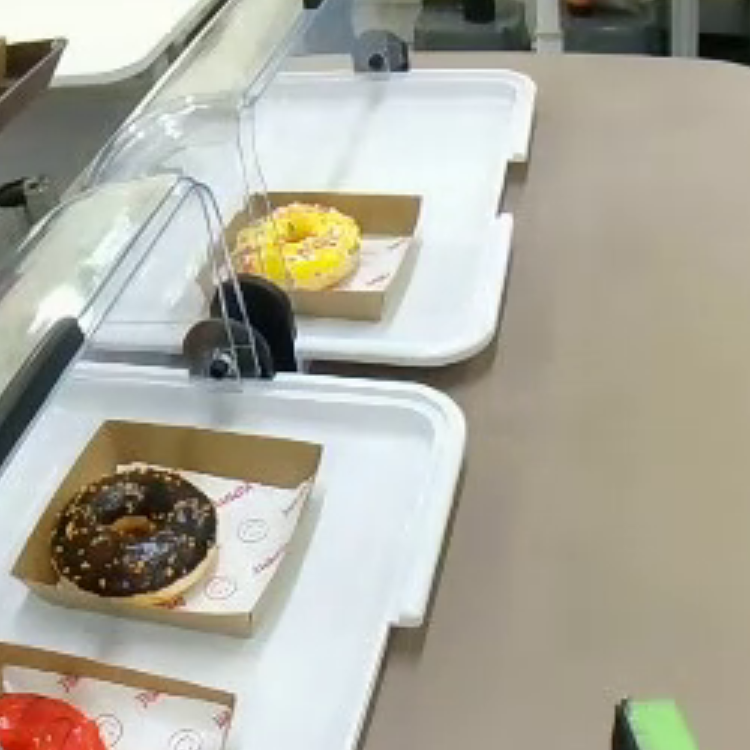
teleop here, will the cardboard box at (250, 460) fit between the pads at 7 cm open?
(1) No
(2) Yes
1
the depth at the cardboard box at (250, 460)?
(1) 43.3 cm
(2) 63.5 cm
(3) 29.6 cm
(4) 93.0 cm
2
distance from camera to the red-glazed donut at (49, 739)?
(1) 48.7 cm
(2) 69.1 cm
1
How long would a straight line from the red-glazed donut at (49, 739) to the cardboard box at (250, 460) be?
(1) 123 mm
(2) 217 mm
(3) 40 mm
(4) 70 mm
2
